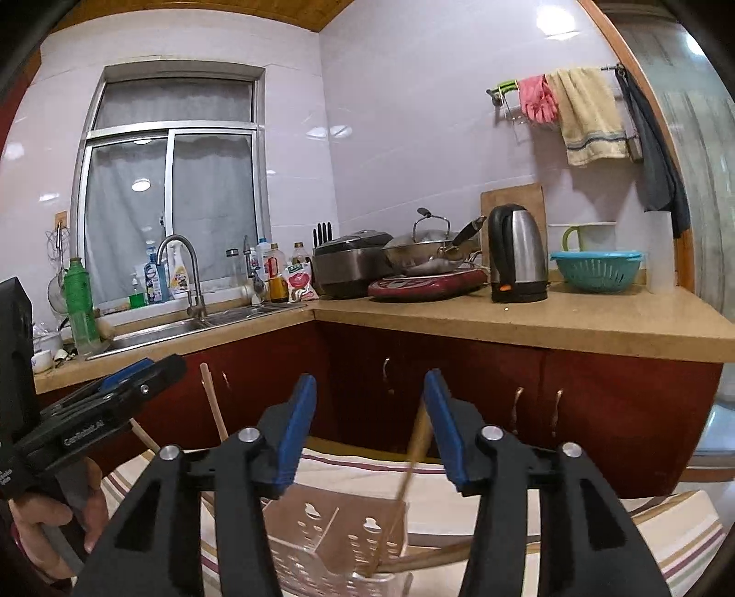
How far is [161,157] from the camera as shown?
1051mm

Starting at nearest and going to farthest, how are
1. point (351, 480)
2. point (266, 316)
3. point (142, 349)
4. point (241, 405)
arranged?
point (351, 480), point (142, 349), point (241, 405), point (266, 316)

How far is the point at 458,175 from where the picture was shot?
1.02m

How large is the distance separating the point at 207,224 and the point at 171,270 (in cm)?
36.1

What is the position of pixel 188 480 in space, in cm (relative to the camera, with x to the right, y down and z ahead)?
(-5.6, 5.3, 6.2)

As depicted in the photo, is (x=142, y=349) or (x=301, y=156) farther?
(x=301, y=156)

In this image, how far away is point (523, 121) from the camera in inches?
29.19

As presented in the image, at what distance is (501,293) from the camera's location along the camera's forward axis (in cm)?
60.0

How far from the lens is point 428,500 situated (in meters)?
0.32

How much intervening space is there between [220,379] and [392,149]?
1.25 meters

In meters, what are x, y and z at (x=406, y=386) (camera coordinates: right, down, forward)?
(0.093, 0.193, 0.681)

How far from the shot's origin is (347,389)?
893mm

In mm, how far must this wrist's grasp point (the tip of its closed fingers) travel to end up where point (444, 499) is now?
309

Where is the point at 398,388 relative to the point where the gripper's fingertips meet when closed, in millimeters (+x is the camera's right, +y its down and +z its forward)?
(73, 166, 575)

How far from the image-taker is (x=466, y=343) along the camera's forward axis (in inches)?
20.63

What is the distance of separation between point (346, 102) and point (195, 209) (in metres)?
1.10

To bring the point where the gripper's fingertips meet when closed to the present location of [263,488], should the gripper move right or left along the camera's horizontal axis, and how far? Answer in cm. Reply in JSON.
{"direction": "left", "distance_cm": 3.2}

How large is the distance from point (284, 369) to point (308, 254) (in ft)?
2.04

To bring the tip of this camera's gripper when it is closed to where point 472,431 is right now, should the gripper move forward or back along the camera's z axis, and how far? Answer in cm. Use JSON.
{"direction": "back", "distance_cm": 4.5}

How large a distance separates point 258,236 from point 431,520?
5.125ft

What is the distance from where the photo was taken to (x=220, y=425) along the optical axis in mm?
224

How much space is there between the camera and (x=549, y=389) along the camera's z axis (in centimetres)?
40.6

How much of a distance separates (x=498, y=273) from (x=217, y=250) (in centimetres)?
137.5

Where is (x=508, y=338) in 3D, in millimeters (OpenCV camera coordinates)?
(242, 50, 445)

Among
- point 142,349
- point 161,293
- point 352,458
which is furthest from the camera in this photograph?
point 161,293

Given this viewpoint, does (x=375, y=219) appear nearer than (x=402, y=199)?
No

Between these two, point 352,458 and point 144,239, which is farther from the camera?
point 144,239
